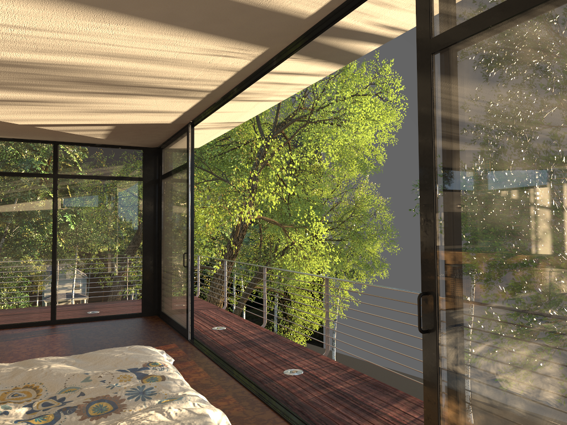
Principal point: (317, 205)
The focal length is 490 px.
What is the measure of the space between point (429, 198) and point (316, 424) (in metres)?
1.87

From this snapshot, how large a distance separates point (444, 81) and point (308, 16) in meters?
1.14

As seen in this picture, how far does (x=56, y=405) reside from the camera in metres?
1.94

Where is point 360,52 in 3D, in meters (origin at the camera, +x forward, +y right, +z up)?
(3.76, 0.33, 1.17)

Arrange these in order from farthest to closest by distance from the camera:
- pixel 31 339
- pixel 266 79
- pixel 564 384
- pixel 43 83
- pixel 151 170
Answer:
pixel 151 170, pixel 31 339, pixel 266 79, pixel 43 83, pixel 564 384

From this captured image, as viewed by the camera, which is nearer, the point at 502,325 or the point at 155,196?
the point at 502,325

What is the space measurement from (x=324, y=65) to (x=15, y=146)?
476cm

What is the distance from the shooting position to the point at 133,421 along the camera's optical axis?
1676 millimetres

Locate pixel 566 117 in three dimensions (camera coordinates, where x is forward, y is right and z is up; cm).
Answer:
(149, 76, 27)

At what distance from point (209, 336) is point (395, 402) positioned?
286 centimetres

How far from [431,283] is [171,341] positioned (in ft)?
14.1

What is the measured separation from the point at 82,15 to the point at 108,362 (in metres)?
1.72

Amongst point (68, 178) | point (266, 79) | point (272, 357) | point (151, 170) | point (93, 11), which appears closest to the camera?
point (93, 11)

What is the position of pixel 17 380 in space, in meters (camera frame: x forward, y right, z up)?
(2.20, -1.35, -0.79)

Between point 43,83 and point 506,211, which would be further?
point 43,83

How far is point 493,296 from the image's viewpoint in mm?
1732

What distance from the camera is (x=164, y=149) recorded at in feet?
22.8

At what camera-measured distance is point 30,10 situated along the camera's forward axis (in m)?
2.19

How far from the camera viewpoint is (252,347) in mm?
5194

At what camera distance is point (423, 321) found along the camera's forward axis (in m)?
2.05

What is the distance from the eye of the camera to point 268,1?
2.48 metres

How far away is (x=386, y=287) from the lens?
4045 millimetres

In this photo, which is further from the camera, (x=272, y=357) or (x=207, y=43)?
(x=272, y=357)
